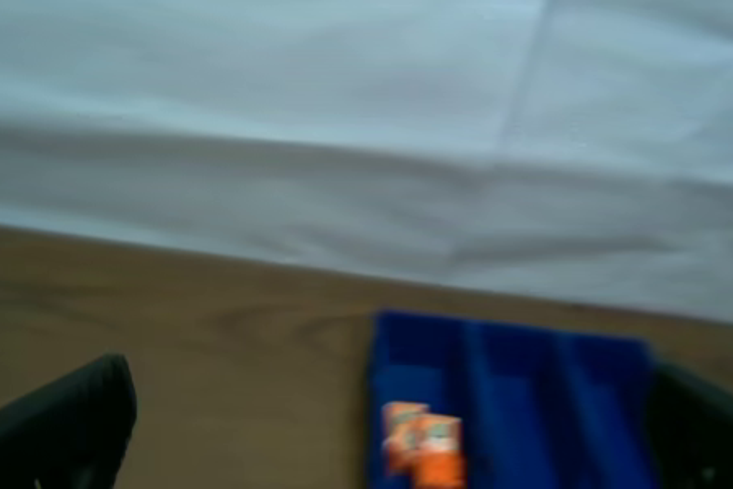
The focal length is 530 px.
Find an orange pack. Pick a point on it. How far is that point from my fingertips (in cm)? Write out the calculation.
Where the fingertips would meet: pixel (379, 392), depth ≈ 9.6 cm
Orange pack: pixel (442, 463), depth ≈ 46.3 cm
Ahead = object depth − fingertip depth = 46.3 − 9.6 = 36.7 cm
Right of the fingertips ≈ 5.7 cm
Down from the fingertips ≈ 19.9 cm
Distance = √(ahead² + right² + down²) = √(36.7² + 5.7² + 19.9²) = 42.1 cm
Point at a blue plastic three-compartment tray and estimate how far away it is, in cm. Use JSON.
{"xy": [543, 390], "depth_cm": 57.3}
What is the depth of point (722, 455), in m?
0.071
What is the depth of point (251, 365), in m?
0.551
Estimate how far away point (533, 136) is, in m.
0.581
